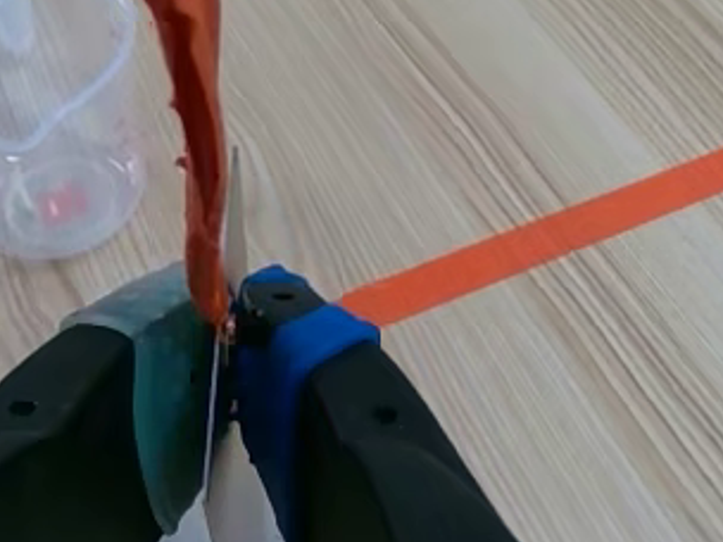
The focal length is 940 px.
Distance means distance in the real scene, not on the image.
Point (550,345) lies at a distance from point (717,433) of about 0.065 metres.
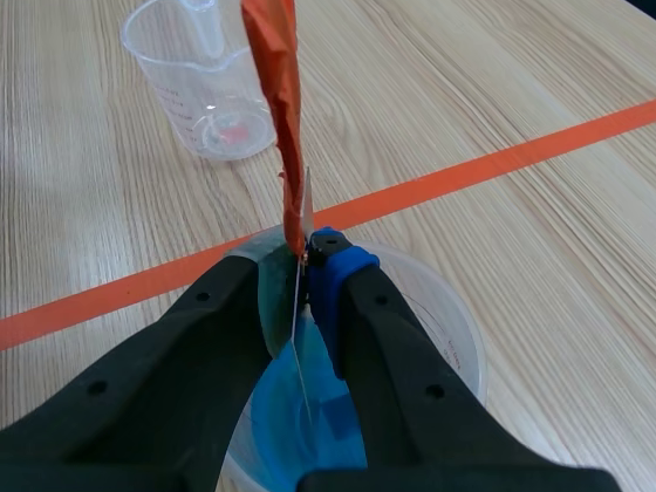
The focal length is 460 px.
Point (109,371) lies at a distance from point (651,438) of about 0.240 metres.
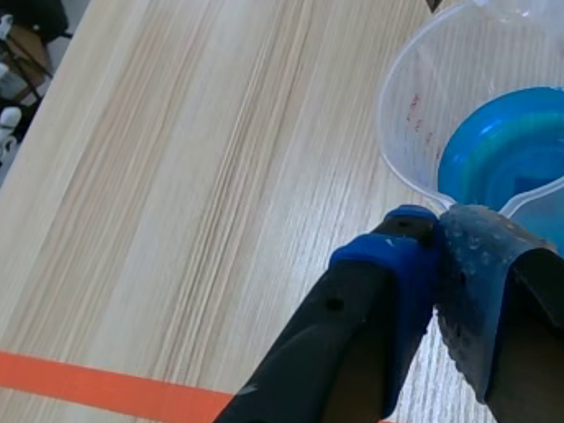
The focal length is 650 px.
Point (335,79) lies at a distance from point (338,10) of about 0.057 metres.
